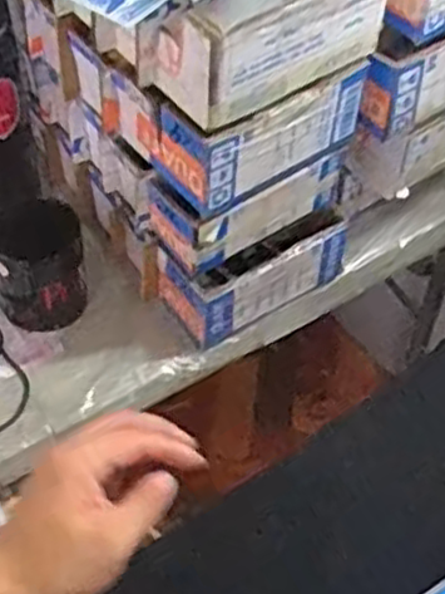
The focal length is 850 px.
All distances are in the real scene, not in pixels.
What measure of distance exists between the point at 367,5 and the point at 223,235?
202 millimetres

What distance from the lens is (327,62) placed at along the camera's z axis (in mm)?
607

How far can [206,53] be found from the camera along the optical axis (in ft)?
1.712

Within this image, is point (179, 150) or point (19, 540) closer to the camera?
point (19, 540)

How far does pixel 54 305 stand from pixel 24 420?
0.357 feet

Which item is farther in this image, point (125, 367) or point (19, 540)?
point (125, 367)

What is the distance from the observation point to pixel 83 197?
0.871 metres

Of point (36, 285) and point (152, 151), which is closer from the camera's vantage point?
point (152, 151)

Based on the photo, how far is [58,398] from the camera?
0.735 metres

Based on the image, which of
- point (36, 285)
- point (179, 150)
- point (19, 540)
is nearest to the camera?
point (19, 540)

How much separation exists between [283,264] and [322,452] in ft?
0.751

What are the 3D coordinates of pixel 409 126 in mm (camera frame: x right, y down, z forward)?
(150, -139, 711)

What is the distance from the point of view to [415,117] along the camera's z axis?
0.709m

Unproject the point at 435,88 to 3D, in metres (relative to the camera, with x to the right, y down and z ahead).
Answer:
(0.168, -0.166, 0.699)

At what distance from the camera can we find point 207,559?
1.769 feet

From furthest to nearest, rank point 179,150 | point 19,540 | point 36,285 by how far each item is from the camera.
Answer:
point 36,285, point 179,150, point 19,540

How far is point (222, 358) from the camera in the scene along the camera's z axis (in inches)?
31.10

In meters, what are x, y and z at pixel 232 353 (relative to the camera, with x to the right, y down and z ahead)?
(0.008, 0.052, 0.795)

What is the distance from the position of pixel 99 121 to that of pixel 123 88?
0.068 metres

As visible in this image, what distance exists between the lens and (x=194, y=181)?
638 mm

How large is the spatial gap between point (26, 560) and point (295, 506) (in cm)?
18.7

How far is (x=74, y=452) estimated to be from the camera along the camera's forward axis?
48.0cm

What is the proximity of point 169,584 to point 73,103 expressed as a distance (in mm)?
424
